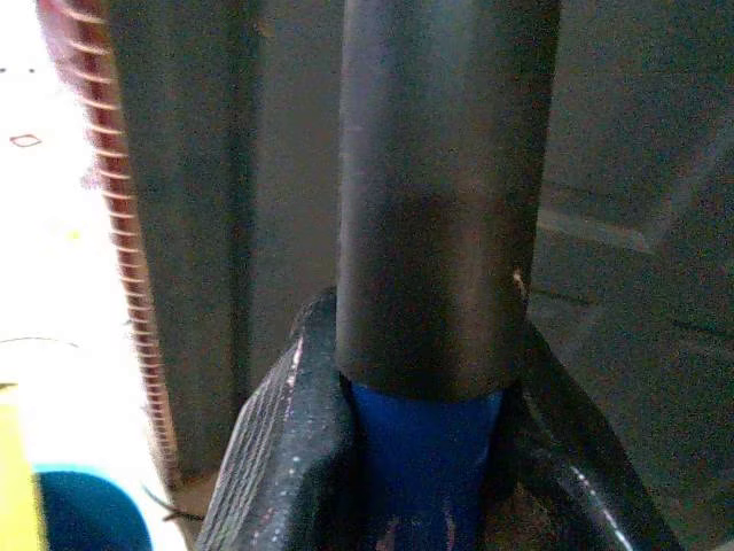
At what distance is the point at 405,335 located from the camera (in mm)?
56

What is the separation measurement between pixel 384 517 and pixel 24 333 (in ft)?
3.624

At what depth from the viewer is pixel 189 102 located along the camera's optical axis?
1.167 feet

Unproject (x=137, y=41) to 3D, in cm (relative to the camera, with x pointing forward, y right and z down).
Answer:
(31.1, -15.7, -15.6)

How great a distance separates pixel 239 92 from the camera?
367mm

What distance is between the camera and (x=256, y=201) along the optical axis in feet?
1.422

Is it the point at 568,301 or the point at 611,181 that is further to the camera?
the point at 568,301

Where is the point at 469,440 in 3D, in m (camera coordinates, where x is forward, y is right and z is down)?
(0.060, 0.013, 0.022)

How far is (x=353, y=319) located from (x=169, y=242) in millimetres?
419

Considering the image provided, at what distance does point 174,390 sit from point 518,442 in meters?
0.610

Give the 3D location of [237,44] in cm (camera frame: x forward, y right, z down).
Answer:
(34.3, -9.8, -17.0)

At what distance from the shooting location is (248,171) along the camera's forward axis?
1.358ft

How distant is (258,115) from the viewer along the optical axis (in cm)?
37.7

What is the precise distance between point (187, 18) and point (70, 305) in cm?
87.9

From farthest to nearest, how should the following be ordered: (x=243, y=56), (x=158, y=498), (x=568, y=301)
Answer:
1. (x=158, y=498)
2. (x=568, y=301)
3. (x=243, y=56)

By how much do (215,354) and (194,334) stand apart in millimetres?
55

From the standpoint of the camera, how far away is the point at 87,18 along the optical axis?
290 mm

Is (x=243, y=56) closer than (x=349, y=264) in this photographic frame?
No

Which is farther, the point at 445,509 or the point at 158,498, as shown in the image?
the point at 158,498

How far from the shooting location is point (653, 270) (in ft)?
1.459

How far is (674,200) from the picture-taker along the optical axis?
396 mm

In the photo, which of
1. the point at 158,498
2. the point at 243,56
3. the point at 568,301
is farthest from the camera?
the point at 158,498
